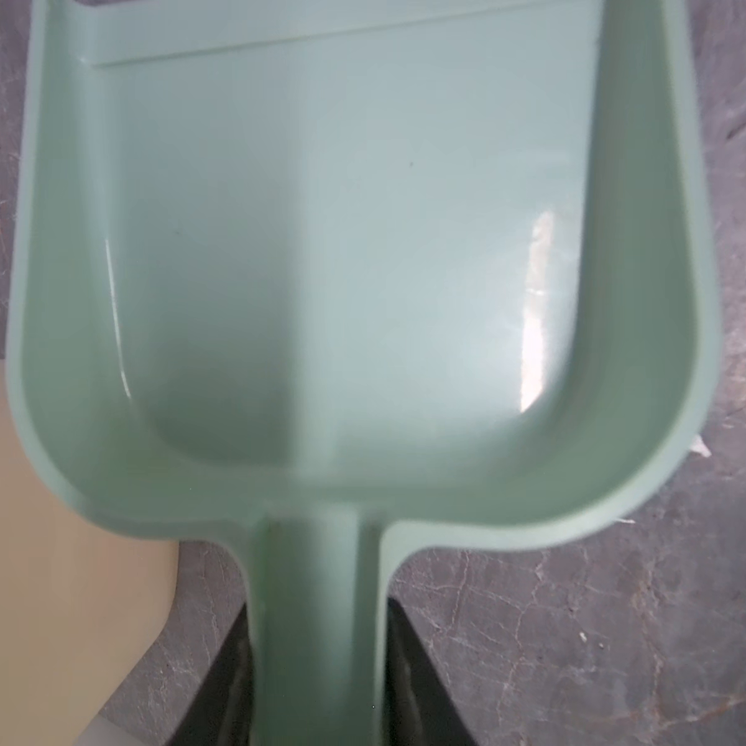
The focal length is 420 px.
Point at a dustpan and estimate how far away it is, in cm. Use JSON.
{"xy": [344, 258], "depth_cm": 10.5}
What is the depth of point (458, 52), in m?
0.097
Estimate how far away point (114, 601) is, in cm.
23.0
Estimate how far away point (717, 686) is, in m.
0.179
